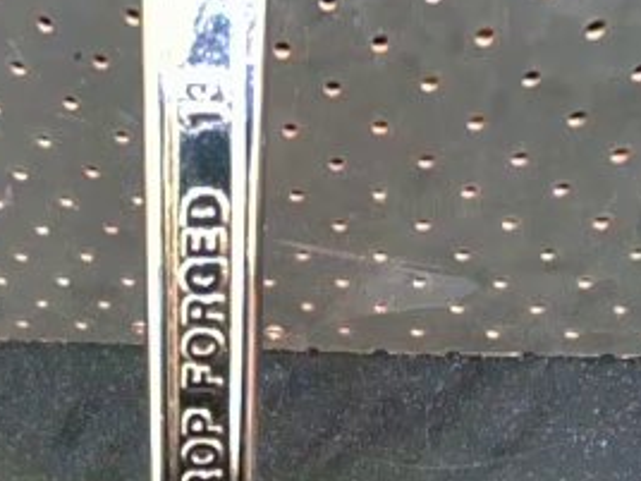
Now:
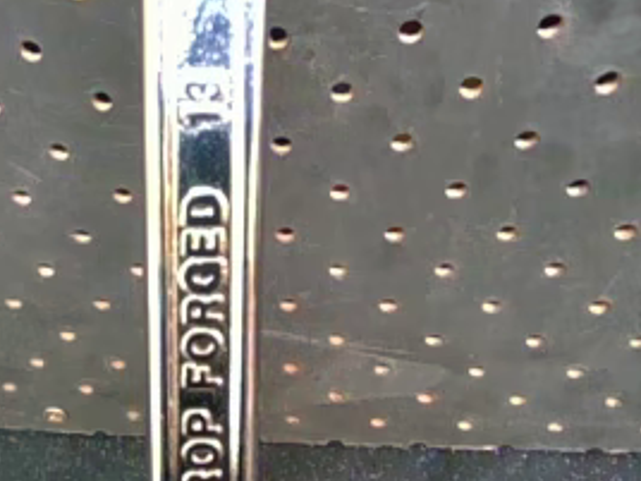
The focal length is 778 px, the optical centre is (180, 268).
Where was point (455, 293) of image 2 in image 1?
[479, 212]
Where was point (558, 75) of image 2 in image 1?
[555, 24]
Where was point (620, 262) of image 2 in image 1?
[617, 182]
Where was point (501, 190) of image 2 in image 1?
[513, 122]
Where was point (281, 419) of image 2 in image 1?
[334, 331]
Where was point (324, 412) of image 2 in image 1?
[370, 323]
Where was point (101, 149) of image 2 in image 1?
hidden
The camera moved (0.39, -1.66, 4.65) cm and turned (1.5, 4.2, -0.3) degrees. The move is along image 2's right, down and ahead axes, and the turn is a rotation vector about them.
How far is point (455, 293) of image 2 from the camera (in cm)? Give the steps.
Same point in image 1: (479, 212)
Lens distortion: small
With the camera's turn undone = (479, 212) rotated by (-1.5, -4.2, 0.3) degrees = (415, 235)
Parallax in y = 235 - 293 = -58 px
Pixels from centre = 235 - 268 = -33 px
Depth = (focal length × move down - pixels from centre × move ahead) / parallax = (778 × (-1.66) - (-33) × 4.65) / (-58) = (-1291.48 - (-153.45)) / (-58) = -1138.03 / (-58) = 19.6 cm
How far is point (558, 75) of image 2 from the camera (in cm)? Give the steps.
Same point in image 1: (555, 24)
Lens distortion: small
With the camera's turn undone = (555, 24) rotated by (-1.5, -4.2, 0.3) degrees = (486, 55)
Parallax in x = 486 - 558 = -72 px
Pixels from centre = 486 - 180 = 306 px
Depth = (focal length × move right - pixels from centre × move ahead) / parallax = (778 × 0.39 - 306 × 4.65) / (-72) = (303.42 - 1422.9) / (-72) = -1119.48 / (-72) = 15.5 cm
